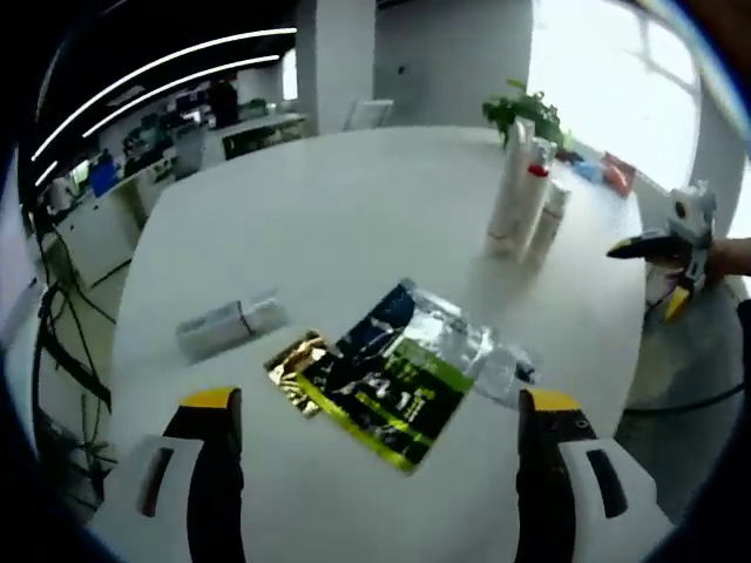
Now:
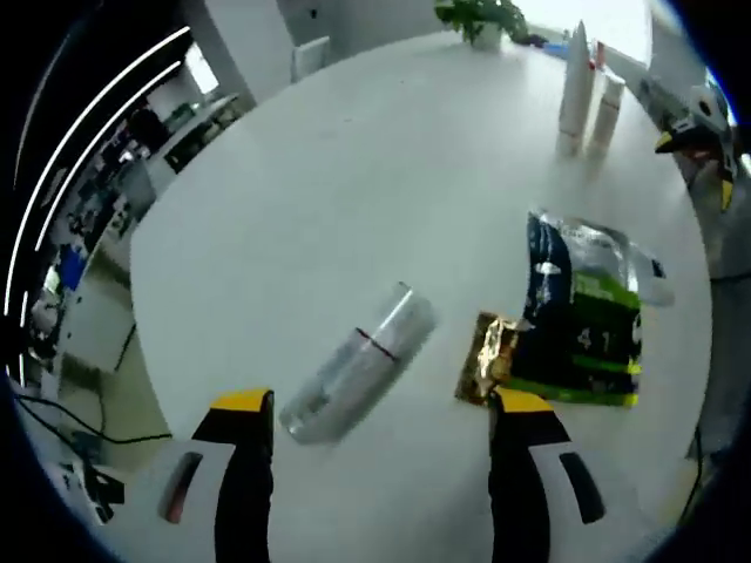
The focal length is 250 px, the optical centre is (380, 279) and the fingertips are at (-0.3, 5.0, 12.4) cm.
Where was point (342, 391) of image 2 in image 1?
[212, 330]
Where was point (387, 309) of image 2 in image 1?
[257, 300]
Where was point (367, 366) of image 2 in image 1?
[234, 325]
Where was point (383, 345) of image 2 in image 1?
[246, 319]
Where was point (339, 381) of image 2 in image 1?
[214, 324]
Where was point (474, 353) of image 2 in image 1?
[291, 349]
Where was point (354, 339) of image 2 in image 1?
[233, 306]
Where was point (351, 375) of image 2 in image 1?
[221, 321]
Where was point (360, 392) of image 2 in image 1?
[224, 338]
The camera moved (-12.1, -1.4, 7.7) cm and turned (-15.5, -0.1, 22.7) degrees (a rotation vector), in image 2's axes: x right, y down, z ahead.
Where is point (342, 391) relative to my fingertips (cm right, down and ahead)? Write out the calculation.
In image 1: (212, 330)
Lens distortion: too large to triangulate
Depth ≈ 13.2 cm
Right of the camera ≈ -2.2 cm
Down from the camera ≈ 6.4 cm
From the fingertips = (right, down, depth) - fingertips = (-2.2, 6.4, 13.2) - (-0.3, 5.0, 12.4) = (-1.9, 1.4, 0.8) cm
Between the fingers? maybe
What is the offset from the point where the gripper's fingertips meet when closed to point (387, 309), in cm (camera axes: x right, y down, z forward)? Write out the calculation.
In image 1: (257, 300)
Lens distortion: too large to triangulate
Depth ≈ 15.5 cm
Right of the camera = (x - centre x) * depth / focal length = (387 - 380) * 15.5 / 250 = 0.4 cm
Down from the camera = (y - centre y) * depth / focal length = (309 - 279) * 15.5 / 250 = 1.9 cm
From the fingertips = (right, down, depth) - fingertips = (0.4, 1.9, 15.5) - (-0.3, 5.0, 12.4) = (0.7, -3.1, 3.1) cm
Between the fingers? no
